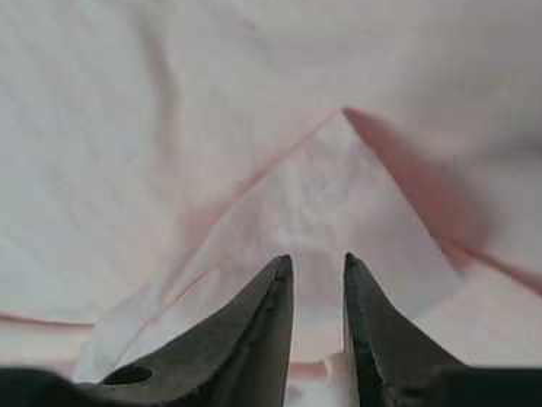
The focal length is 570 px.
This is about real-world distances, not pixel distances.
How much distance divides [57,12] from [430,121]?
145 millimetres

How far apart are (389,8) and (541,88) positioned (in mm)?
46

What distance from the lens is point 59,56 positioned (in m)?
0.233

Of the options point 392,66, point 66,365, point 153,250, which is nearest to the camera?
point 392,66

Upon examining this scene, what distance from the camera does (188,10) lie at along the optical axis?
0.190 metres

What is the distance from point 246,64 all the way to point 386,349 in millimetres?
126

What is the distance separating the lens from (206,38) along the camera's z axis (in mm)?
192

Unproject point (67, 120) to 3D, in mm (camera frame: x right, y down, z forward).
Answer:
(-84, -35, 250)

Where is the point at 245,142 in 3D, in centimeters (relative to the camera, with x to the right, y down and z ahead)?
(-0.9, -2.2, 20.6)

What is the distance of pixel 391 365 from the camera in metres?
0.078

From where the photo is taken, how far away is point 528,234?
6.54 inches

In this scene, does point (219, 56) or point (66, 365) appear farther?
point (66, 365)

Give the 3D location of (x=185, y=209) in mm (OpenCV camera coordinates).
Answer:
(-34, 2, 240)

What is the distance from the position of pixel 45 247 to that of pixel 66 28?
5.18 inches

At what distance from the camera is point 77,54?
227mm

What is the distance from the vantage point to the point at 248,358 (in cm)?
8.4

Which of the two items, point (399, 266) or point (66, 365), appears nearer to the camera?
point (399, 266)

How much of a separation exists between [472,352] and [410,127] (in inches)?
3.47

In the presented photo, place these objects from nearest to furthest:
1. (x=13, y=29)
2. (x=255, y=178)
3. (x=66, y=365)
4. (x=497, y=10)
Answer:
(x=497, y=10)
(x=255, y=178)
(x=13, y=29)
(x=66, y=365)

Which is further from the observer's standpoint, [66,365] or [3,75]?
[66,365]

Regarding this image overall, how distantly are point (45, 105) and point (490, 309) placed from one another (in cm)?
19.7

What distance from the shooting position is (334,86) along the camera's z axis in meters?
0.176

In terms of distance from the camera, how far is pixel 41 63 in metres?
0.241
